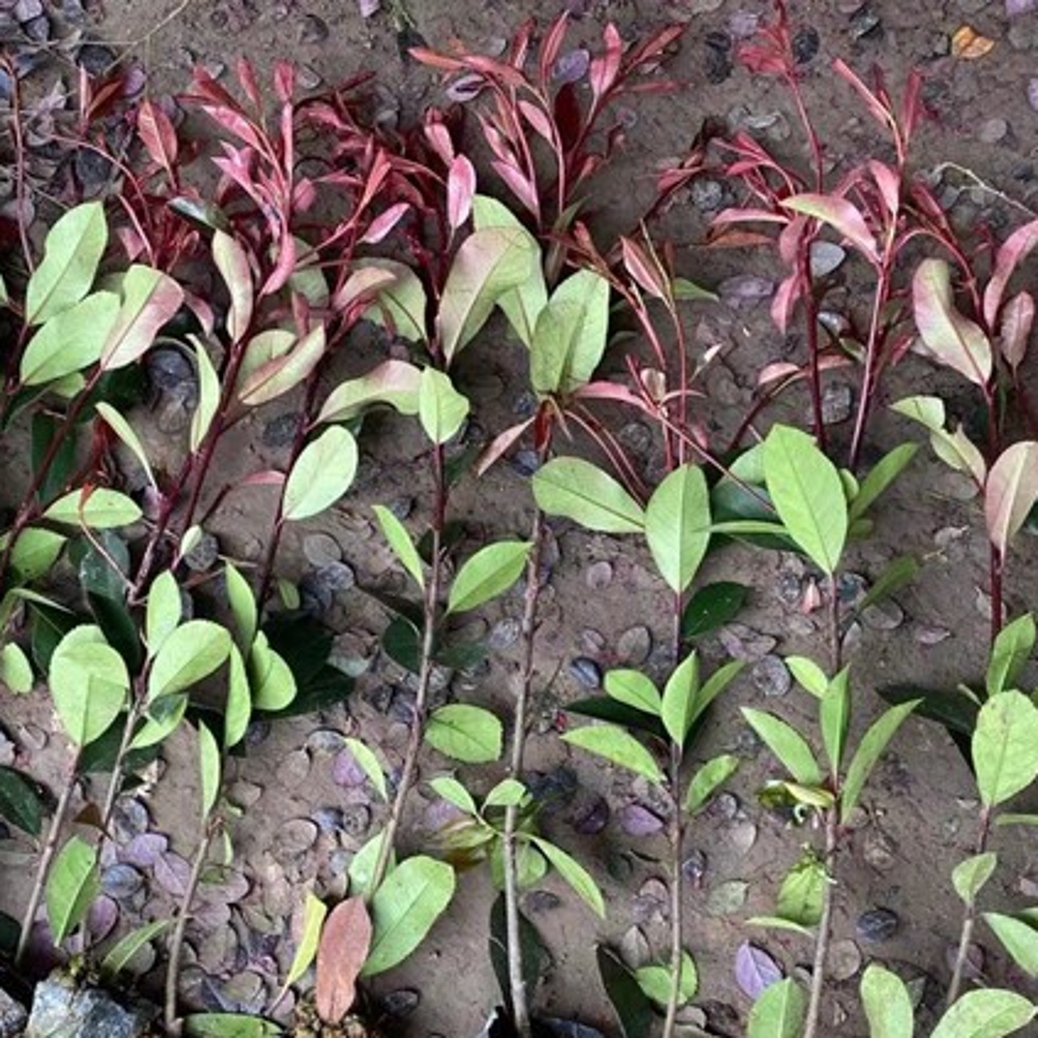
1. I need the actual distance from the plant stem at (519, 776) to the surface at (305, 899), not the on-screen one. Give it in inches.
Close to 5.1 inches.
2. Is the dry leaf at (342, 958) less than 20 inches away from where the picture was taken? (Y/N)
N
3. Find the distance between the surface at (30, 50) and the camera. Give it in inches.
I'd estimate 47.4 inches.
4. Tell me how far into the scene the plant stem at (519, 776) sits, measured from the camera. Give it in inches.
Maybe 45.1 inches.
